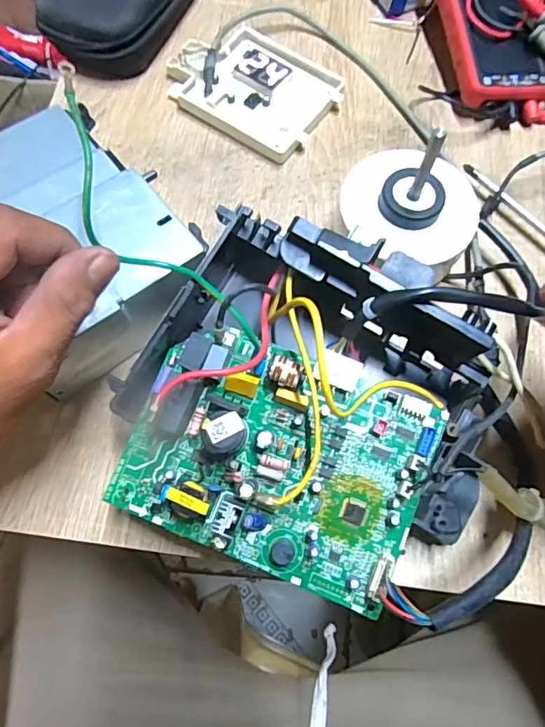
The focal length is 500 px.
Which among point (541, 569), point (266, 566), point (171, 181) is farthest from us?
point (171, 181)

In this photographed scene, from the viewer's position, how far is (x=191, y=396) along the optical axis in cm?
26.2

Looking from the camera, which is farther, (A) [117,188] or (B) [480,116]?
(B) [480,116]

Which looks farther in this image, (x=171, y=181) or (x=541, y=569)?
(x=171, y=181)

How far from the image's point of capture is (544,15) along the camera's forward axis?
0.40 m

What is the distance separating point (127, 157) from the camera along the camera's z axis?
399 millimetres

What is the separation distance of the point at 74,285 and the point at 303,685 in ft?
1.24

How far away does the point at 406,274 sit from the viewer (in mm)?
255

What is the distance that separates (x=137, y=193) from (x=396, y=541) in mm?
255

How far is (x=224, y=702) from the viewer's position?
395 mm

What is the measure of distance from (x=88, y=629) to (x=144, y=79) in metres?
0.47

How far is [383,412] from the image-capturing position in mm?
279

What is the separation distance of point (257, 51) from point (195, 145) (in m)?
0.10

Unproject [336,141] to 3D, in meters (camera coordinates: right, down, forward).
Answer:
(0.052, -0.179, 0.407)

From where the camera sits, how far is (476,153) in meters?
0.41

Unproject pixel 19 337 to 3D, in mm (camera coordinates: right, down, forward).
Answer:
(-102, -11, 204)

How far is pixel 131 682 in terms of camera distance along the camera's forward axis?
1.310 ft

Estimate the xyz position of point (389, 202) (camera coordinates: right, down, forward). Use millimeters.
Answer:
(74, -102, 321)

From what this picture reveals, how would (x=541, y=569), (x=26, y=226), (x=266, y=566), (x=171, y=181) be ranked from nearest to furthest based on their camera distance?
(x=26, y=226)
(x=266, y=566)
(x=541, y=569)
(x=171, y=181)

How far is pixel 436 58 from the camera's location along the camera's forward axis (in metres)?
0.44

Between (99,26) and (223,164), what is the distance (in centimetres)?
14.3

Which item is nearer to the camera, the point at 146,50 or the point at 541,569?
the point at 541,569
